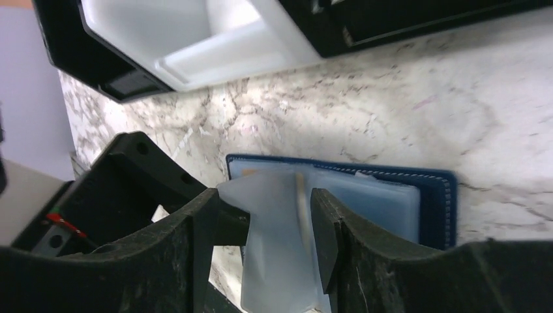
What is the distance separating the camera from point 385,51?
13.0cm

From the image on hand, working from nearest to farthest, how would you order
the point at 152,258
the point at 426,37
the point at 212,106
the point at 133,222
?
1. the point at 152,258
2. the point at 426,37
3. the point at 133,222
4. the point at 212,106

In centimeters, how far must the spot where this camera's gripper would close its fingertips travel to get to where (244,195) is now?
3.2

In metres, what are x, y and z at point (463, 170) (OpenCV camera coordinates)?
(0.080, 0.005, 0.120)

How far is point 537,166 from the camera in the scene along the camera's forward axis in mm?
104

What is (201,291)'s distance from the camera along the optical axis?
11.3 centimetres

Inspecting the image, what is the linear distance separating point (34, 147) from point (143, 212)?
591 mm

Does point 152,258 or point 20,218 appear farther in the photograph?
point 20,218

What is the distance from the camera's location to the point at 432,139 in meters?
0.126

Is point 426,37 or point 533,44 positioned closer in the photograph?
point 533,44

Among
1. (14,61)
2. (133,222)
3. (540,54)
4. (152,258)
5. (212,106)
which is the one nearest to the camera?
(152,258)

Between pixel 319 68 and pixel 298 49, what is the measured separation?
0.135ft

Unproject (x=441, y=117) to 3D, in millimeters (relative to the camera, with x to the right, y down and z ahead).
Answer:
(70, -18, 121)

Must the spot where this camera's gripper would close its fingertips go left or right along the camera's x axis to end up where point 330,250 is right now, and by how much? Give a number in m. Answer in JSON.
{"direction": "right", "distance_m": 0.026}

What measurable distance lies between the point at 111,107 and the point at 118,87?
0.162 metres

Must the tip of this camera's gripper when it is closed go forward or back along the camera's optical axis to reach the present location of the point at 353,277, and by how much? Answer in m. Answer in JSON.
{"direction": "back", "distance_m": 0.073}

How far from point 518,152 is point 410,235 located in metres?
0.055

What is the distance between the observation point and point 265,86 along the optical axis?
186 mm

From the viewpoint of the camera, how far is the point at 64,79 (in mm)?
521

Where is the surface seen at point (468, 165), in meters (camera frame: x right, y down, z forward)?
(0.080, 0.003, 0.119)

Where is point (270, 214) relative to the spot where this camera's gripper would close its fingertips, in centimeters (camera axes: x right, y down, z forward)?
(0.2, 1.7, 2.9)

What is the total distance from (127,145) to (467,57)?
0.167 metres

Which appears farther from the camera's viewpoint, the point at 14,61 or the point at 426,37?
the point at 14,61

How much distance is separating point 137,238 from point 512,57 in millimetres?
141

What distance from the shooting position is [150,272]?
0.225ft

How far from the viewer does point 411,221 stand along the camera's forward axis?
0.131 meters

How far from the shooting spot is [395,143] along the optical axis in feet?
0.451
